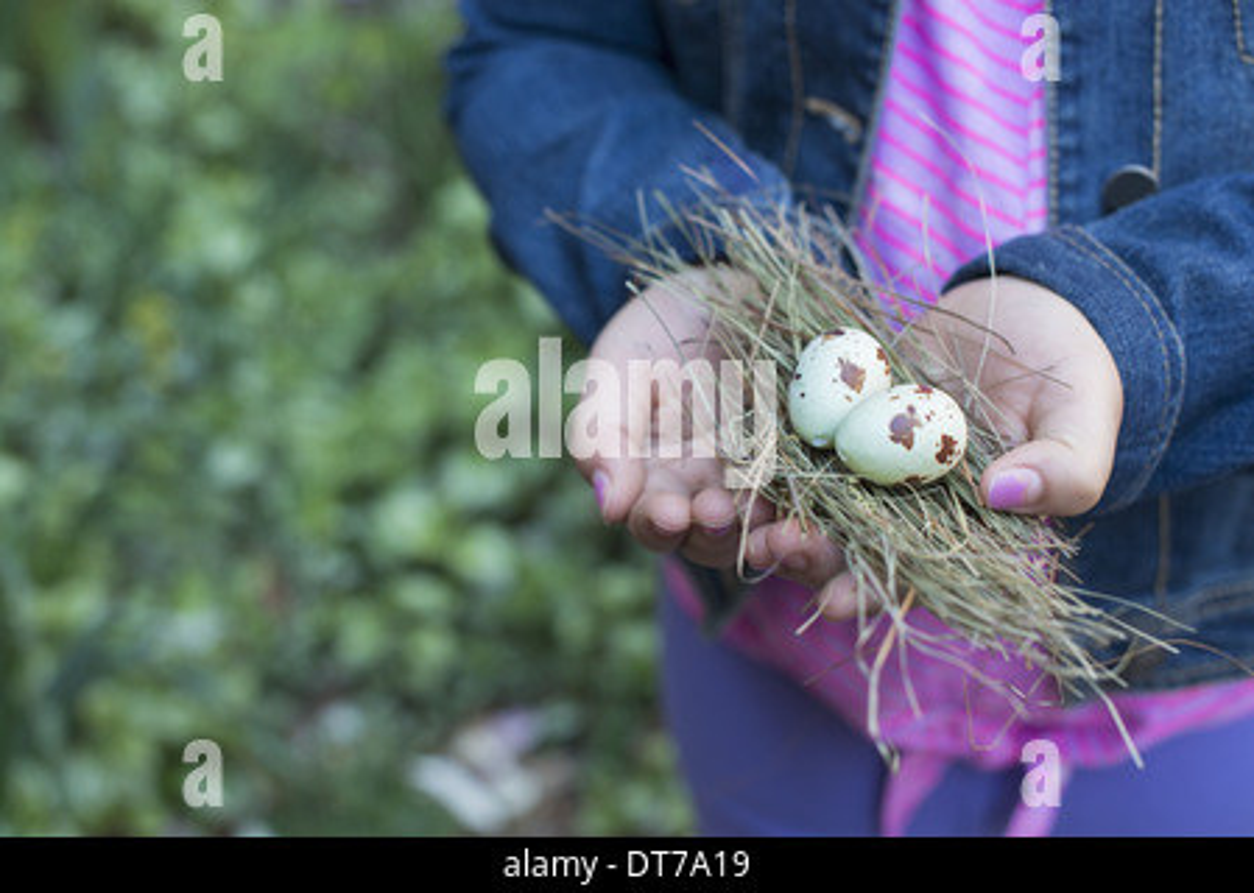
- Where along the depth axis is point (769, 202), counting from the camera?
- 20.4 in.
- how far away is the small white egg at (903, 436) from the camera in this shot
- 19.1 in.
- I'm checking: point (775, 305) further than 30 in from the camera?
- No.
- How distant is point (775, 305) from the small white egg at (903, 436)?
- 2.4 in.
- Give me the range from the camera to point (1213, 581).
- 20.9 in.
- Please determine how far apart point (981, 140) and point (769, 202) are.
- 2.2 in.
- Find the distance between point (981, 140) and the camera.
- 20.2 in.
